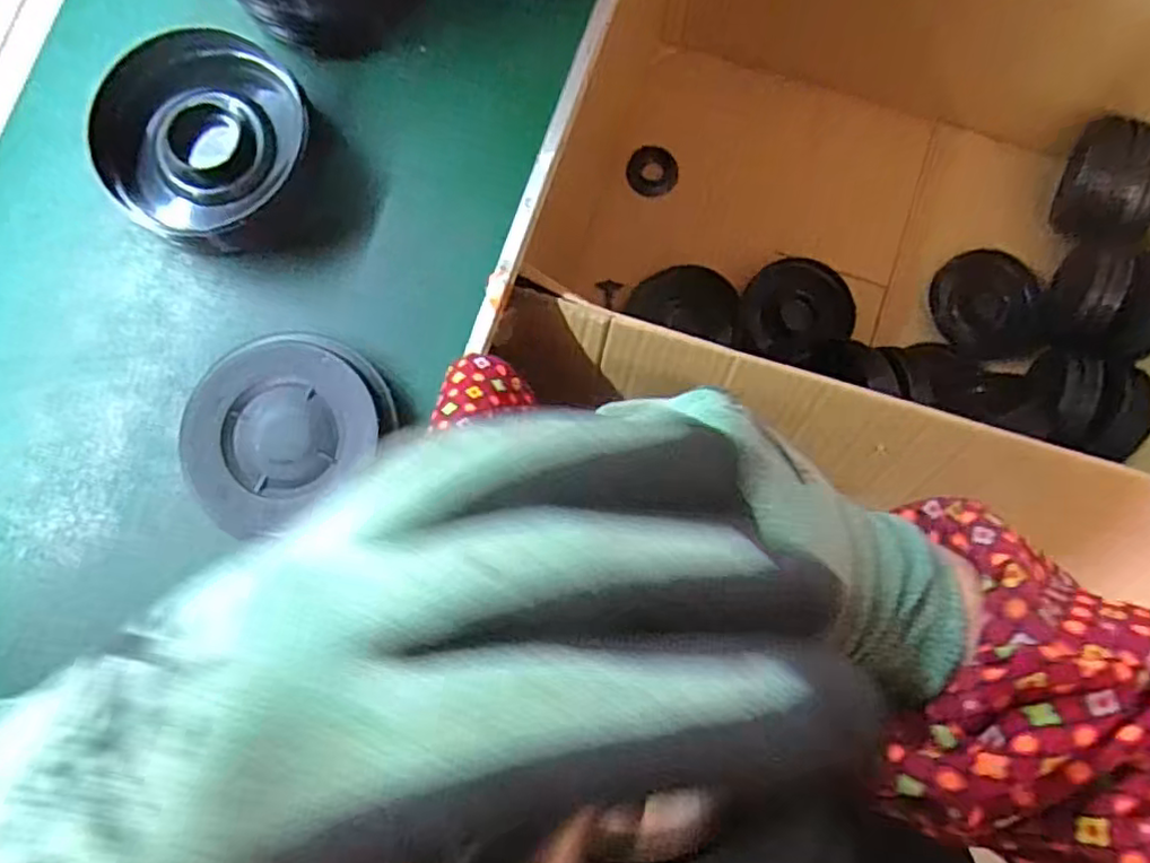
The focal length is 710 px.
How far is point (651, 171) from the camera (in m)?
0.85
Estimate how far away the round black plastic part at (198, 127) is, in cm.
42.2
